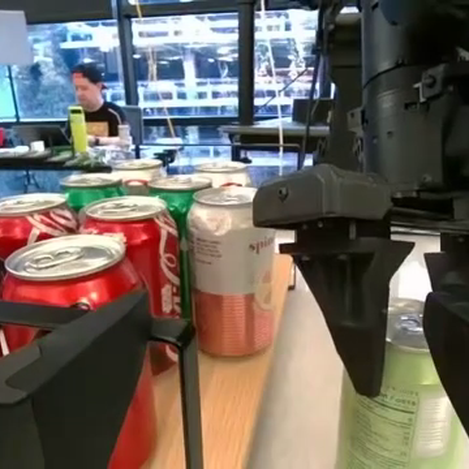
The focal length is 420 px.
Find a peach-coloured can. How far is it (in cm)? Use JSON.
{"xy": [229, 246], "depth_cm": 30.0}
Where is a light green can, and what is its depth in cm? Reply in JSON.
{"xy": [401, 430], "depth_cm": 21.2}
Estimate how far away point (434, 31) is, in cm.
19.7
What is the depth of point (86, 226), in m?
0.279
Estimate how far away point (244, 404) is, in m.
0.282
